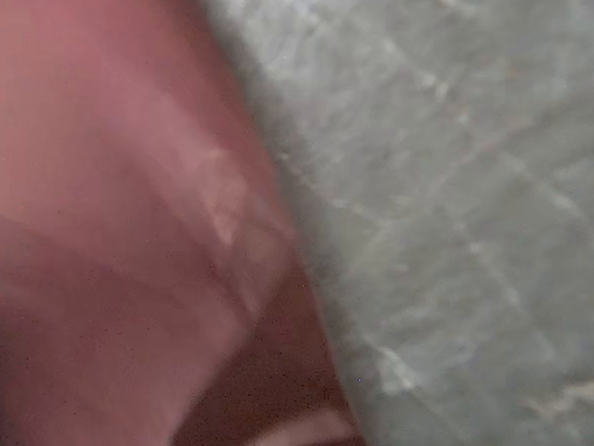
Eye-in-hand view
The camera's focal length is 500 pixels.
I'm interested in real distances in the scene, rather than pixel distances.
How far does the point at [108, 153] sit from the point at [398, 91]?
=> 47 mm
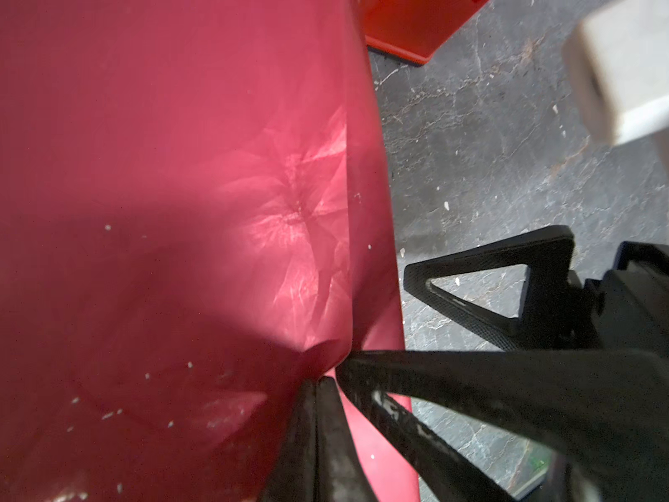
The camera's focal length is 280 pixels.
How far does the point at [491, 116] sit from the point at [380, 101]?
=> 106 mm
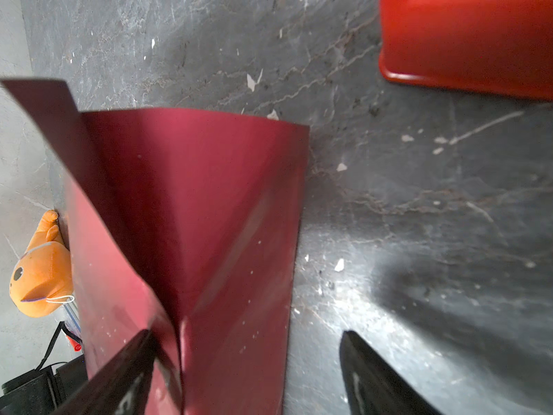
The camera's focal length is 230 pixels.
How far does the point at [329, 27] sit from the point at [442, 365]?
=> 142 mm
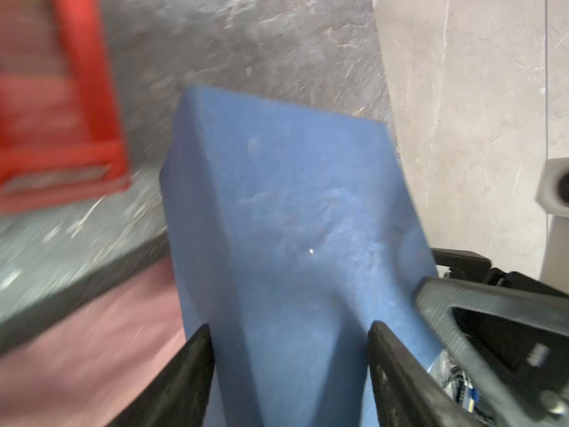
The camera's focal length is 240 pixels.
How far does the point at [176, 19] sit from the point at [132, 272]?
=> 172 mm
